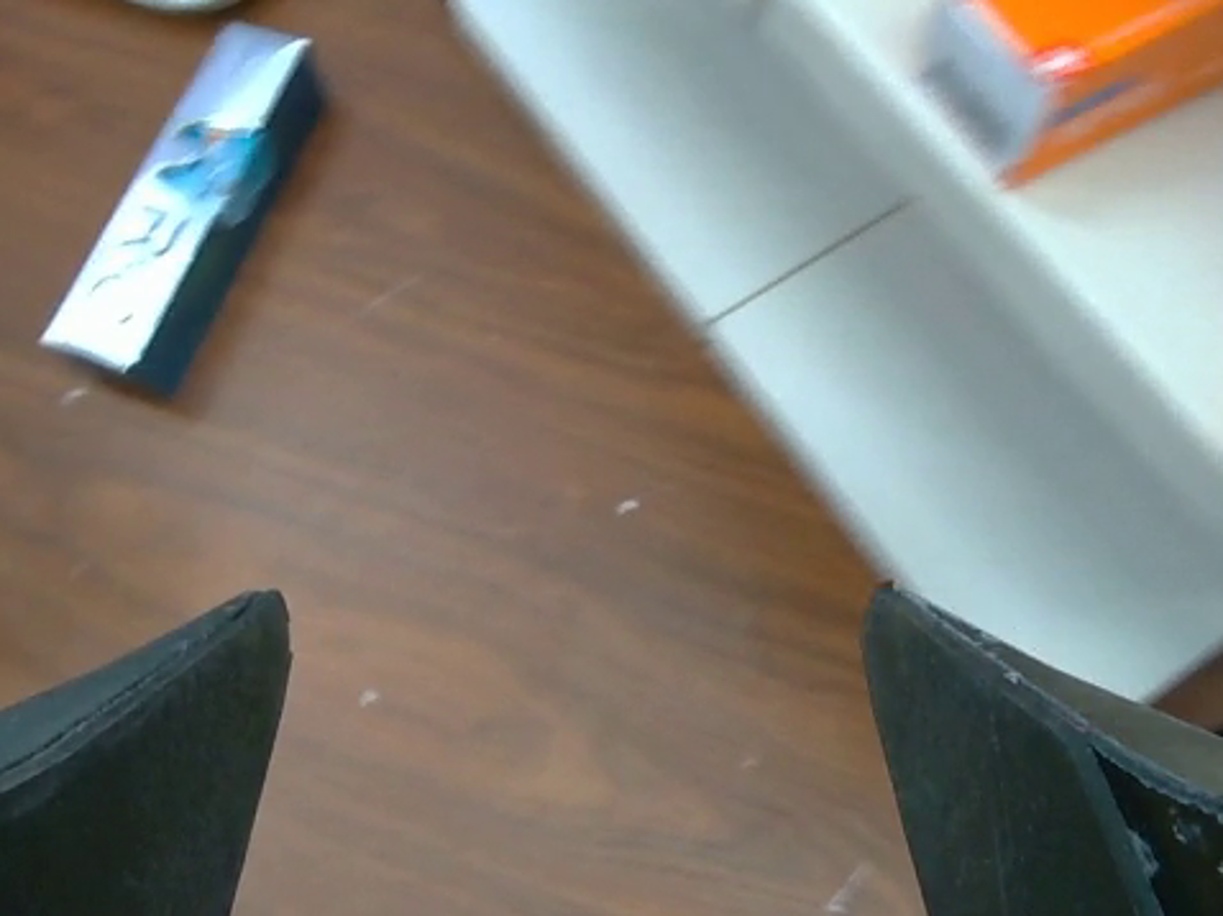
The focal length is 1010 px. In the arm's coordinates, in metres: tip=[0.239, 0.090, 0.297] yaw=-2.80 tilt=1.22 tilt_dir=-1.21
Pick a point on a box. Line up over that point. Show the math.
Box: pixel (139, 310)
Where the gripper would land: (624, 754)
Gap right in the picture ~ -0.217 m
Gap up in the picture ~ 0.192 m
Picture right, in the arm's axes = (cos(yaw), sin(yaw)) = (cos(-2.80), sin(-2.80)) = (-0.942, -0.335)
Picture up, in the arm's axes = (-sin(yaw), cos(yaw)) = (0.335, -0.942)
Move = gap right * picture right + gap up * picture up = -0.217 * (-0.942, -0.335) + 0.192 * (0.335, -0.942) = (0.269, -0.108) m
Goal = tip + move = (0.239, 0.090) + (0.269, -0.108) = (0.508, -0.018) m
Distance to move = sqrt(0.269**2 + (-0.108)**2) = 0.290 m
Already lined up (within 0.02 m)? 0.290 >= 0.02, so no
